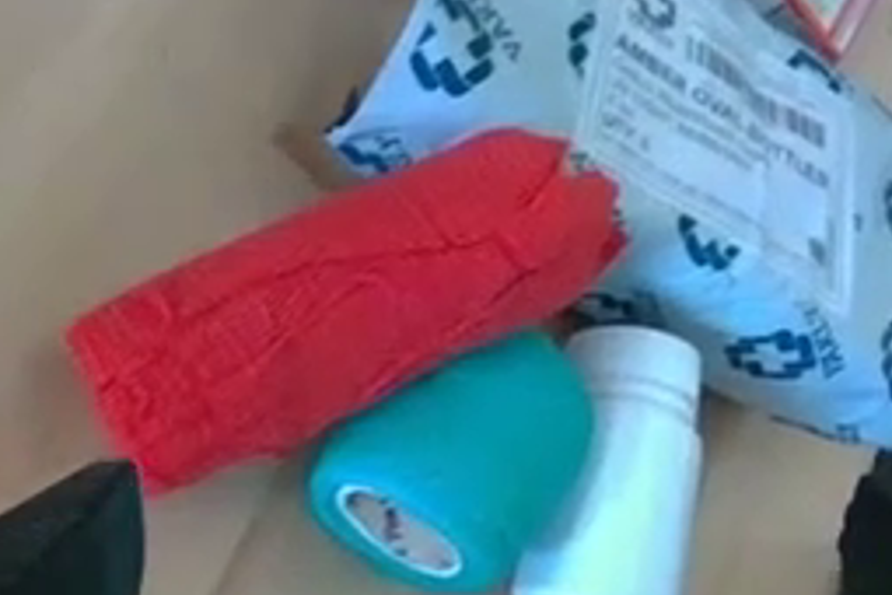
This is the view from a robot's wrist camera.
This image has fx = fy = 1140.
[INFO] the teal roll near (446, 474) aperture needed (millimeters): 43
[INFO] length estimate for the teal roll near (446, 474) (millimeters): 63
